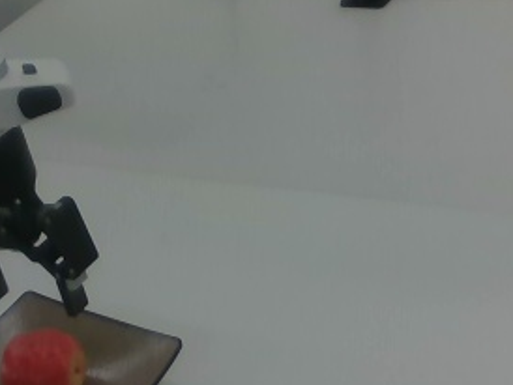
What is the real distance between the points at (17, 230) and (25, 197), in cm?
3.2
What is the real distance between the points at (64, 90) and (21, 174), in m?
0.077
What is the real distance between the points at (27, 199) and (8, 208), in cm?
1.9
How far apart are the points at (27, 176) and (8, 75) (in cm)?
8.4
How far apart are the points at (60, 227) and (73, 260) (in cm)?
3.0
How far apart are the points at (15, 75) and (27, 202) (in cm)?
10.2
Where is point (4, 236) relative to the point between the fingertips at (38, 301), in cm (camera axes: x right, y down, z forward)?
-2.2, -5.6, -6.0
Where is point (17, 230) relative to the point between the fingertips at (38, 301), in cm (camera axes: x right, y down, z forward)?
-1.1, -6.0, -6.2
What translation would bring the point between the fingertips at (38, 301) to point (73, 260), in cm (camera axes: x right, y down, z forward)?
3.4, -3.7, -8.1
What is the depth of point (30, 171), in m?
0.893
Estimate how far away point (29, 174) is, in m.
0.891
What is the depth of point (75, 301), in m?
0.923
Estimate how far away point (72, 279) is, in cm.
91.0
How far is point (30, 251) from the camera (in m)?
0.901
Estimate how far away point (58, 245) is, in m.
0.885
